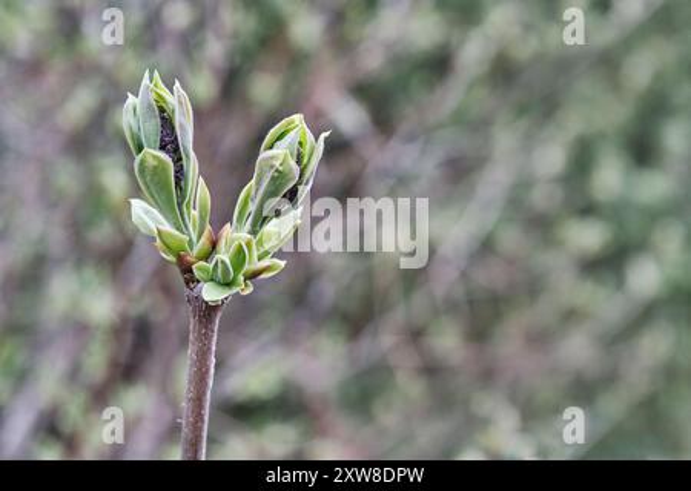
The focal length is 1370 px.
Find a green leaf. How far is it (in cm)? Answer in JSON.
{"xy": [271, 184], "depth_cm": 25.1}
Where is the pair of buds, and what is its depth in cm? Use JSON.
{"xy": [191, 194], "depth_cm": 25.3}
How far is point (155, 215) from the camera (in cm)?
25.7
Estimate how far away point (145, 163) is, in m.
0.247
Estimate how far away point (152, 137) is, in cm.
25.5
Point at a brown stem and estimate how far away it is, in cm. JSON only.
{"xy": [198, 373], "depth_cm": 24.5}
